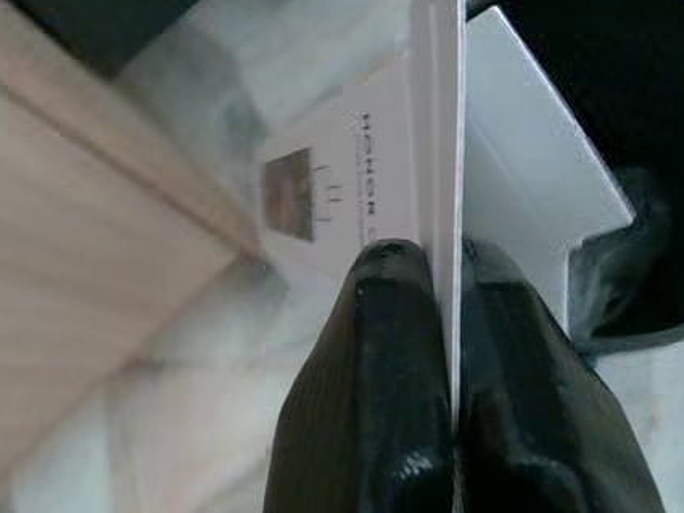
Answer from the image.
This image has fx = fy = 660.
**i need the depth for the spot at 276,49
I need it in meters. Just the number.**
0.824

**How much distance separates the camera from the spot at 667,21? I need it in meters. Just the number.**
0.445

**How far into the scene is the spot at 235,214, counting from the camera? I need it in meters. Just the number.**
0.685

**Depth estimate for the spot at 189,510, please. I need it in meters. Just the number.**
0.714

**Work out how far the spot at 272,306 is from the camera's viewpoint. I need it in meters. Just the number.**
0.749

